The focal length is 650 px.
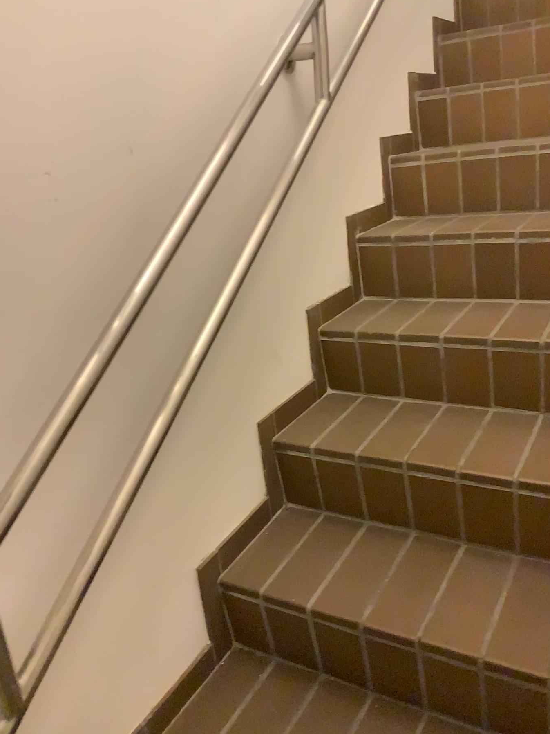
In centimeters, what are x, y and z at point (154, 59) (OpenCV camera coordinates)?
(-20, -51, 107)

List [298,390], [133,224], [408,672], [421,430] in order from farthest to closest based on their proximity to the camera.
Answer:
[298,390] → [421,430] → [408,672] → [133,224]

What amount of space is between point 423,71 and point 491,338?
1.19 metres

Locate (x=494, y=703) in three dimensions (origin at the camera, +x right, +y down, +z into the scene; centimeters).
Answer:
(37, 57, 111)

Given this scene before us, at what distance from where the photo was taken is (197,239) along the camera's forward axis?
1209mm

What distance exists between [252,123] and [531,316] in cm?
77

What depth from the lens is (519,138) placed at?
197 cm

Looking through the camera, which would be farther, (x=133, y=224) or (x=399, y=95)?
(x=399, y=95)

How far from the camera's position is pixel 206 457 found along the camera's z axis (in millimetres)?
1288

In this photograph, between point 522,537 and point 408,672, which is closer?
point 408,672

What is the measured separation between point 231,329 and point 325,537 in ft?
1.63

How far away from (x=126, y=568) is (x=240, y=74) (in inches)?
37.5

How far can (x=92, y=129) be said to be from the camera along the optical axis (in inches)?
38.4

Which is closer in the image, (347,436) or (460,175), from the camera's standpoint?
(347,436)

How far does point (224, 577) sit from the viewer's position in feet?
4.38

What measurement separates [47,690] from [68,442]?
37 centimetres

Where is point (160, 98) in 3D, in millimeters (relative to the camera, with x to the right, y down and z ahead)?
(-193, -453, 1094)

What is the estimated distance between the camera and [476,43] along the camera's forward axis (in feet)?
7.51

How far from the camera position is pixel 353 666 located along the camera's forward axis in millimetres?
1270

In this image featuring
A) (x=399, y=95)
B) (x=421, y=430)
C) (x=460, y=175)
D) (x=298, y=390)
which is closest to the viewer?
(x=421, y=430)

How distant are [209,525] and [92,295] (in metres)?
0.55

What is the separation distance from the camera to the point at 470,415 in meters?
1.48

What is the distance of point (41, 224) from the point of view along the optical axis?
908 mm
